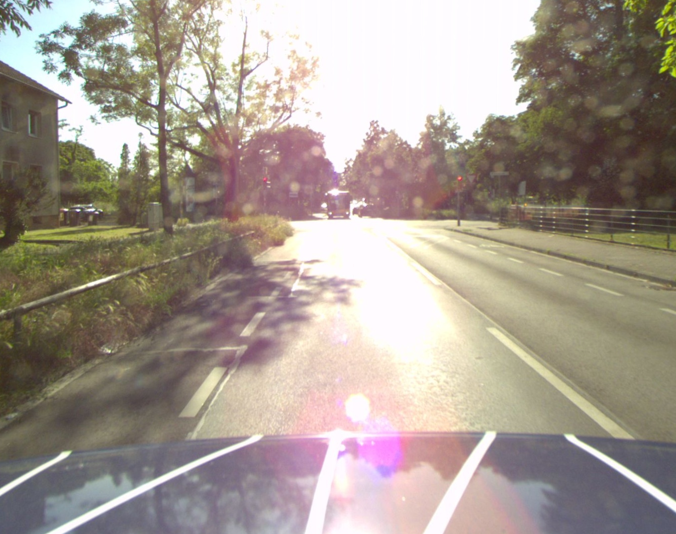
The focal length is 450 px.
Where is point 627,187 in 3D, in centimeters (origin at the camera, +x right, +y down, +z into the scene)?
(1139, -318, 1756)

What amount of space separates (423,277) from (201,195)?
4914cm

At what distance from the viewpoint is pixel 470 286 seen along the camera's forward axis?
9.19m

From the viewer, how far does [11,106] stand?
20.5 m

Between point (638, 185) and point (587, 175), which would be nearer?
point (638, 185)

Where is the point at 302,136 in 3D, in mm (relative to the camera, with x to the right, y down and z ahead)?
(-5004, -18184, 61306)

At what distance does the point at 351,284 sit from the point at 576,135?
18.6 m

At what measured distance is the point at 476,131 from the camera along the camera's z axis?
28.7 m

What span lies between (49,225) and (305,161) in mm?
38846

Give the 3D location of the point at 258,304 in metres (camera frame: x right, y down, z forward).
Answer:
(-1.34, 0.59, 7.79)

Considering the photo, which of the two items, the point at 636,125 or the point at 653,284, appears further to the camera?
the point at 636,125

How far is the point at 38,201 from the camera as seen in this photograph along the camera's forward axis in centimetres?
1481

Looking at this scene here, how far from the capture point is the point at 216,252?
11.2 m

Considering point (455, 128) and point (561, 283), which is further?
point (455, 128)

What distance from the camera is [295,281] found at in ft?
32.5

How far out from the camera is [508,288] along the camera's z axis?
8978 mm

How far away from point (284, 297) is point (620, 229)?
15279mm

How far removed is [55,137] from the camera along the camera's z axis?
23.9m

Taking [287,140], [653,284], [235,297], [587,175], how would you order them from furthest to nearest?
[287,140] → [587,175] → [653,284] → [235,297]

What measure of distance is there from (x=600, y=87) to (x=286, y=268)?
71.3ft

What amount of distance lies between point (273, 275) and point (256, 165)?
4584 centimetres

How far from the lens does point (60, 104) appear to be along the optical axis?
947 inches

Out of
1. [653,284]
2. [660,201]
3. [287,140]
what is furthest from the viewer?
[287,140]
